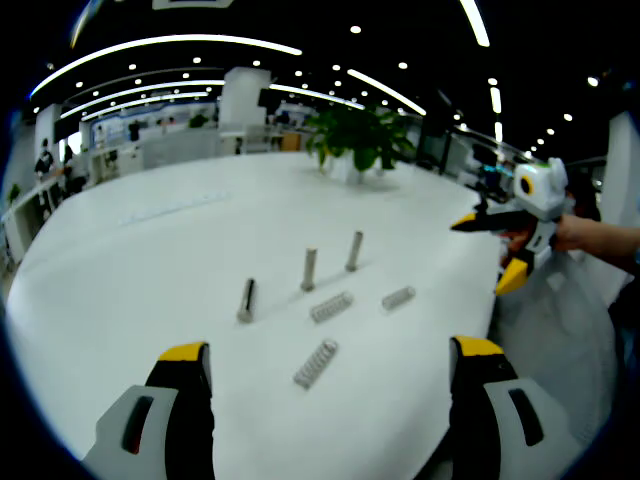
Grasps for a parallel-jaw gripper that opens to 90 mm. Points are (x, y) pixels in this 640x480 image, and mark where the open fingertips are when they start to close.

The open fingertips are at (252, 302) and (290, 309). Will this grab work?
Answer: No

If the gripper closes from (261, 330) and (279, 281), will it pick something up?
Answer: No

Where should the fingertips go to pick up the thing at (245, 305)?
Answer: [[234, 297], [265, 301]]

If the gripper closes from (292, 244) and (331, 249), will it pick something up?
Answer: No

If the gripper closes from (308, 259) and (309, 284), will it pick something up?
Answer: Yes

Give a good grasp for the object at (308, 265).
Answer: [[285, 268], [332, 274]]

